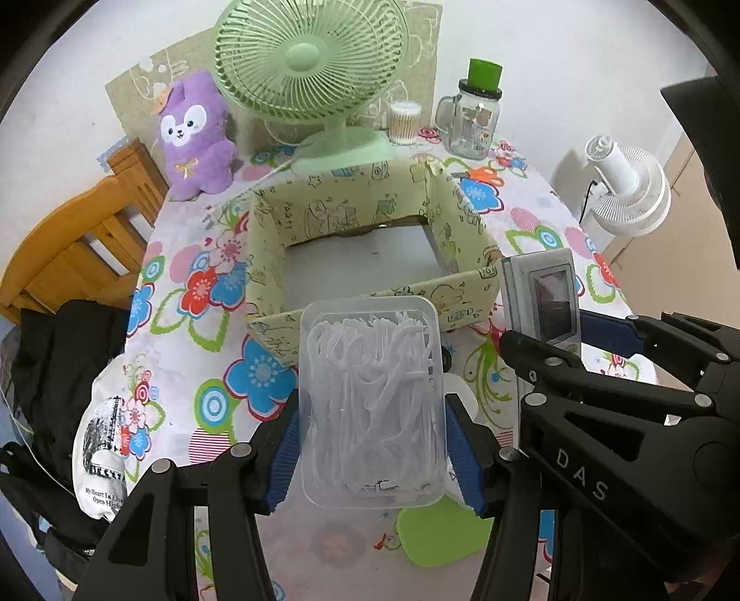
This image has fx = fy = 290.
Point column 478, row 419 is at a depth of 243 mm.
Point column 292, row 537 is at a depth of 197 mm.
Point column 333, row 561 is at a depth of 187 mm.
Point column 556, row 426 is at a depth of 61 mm.
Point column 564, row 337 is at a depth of 129 mm.
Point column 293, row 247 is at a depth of 319 mm.
